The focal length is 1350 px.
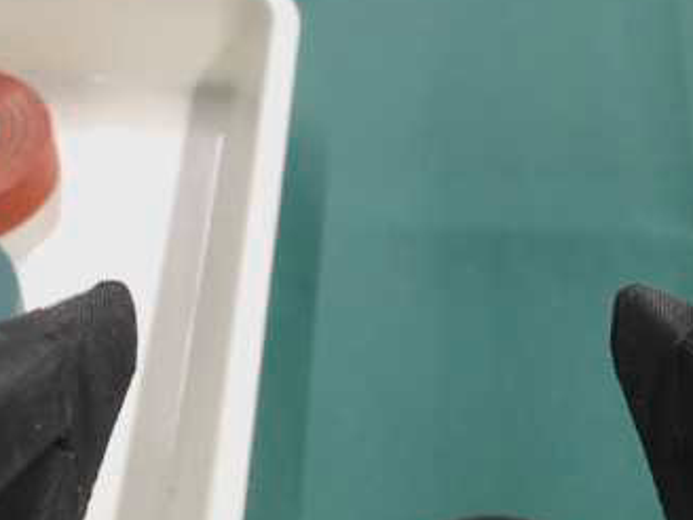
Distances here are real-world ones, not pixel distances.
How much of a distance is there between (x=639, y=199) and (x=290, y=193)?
12.6 centimetres

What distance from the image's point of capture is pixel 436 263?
0.465 metres

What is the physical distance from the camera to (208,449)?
38.3cm

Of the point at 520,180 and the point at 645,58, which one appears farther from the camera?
the point at 645,58

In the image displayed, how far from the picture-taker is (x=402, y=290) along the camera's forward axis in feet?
1.500

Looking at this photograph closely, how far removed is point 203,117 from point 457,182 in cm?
10.0

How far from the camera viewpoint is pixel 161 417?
1.383 ft

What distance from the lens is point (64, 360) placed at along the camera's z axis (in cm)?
14.0

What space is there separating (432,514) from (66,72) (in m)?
0.232

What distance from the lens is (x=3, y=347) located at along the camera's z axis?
0.438 ft

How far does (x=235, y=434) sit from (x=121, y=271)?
0.110 metres

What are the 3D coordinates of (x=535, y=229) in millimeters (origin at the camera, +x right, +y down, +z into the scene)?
(67, -11, 476)

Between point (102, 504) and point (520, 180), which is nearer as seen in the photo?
point (102, 504)

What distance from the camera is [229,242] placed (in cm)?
44.5

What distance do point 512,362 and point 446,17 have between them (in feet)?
0.567

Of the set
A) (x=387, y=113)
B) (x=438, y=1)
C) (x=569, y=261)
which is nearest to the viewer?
(x=569, y=261)

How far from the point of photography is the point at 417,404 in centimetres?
42.8

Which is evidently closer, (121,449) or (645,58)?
(121,449)

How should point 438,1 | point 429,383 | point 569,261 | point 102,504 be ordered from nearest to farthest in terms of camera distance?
point 102,504 < point 429,383 < point 569,261 < point 438,1

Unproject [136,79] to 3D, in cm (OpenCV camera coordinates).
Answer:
(-8.1, -7.0, 51.9)

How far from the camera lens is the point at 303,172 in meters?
0.492

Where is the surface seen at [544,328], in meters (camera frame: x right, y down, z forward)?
(0.066, 0.023, 0.448)

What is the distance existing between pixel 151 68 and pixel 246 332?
0.162 metres
